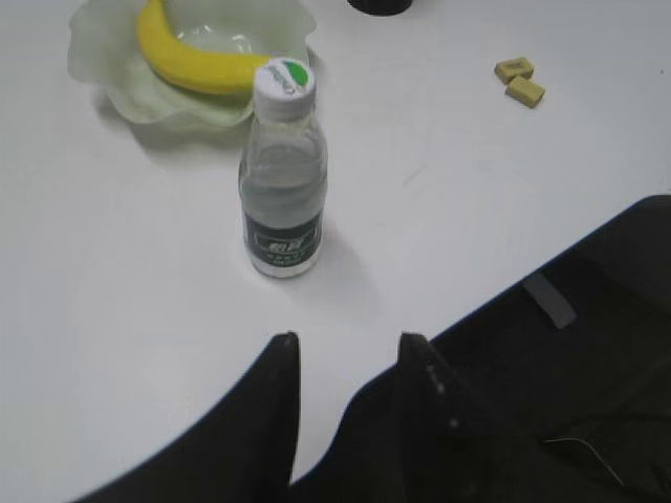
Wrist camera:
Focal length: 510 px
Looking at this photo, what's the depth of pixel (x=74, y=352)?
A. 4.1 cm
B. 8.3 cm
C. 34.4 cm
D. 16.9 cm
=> C
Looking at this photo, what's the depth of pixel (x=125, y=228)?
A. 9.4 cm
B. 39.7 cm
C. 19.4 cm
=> B
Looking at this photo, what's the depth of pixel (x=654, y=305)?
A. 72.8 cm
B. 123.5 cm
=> B
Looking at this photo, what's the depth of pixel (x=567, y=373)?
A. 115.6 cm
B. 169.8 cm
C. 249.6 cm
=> A
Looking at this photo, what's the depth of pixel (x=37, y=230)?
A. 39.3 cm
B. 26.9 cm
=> A
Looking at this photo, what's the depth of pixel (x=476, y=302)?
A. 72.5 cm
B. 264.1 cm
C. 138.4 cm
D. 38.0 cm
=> D
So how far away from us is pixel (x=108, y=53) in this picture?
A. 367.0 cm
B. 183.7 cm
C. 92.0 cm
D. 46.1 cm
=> D
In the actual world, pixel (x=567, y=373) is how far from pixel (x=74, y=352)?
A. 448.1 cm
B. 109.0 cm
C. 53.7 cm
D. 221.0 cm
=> B
